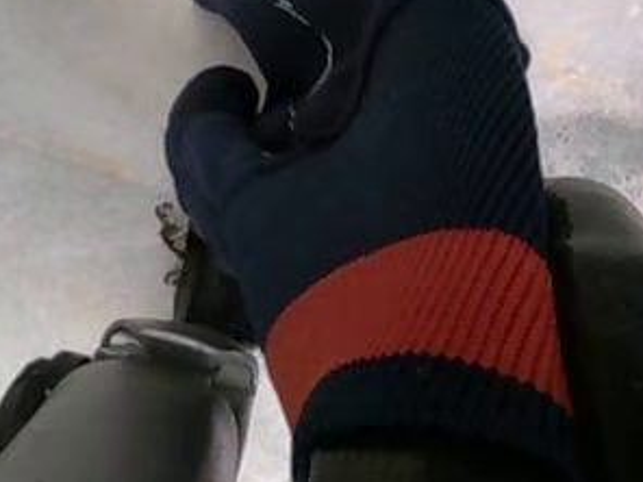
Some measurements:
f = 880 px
* **the point at (552, 16) range from camera:** 62.5 centimeters
* **the point at (118, 270) range from camera:** 65.2 centimeters
* **the point at (29, 116) range from camera:** 63.2 centimeters
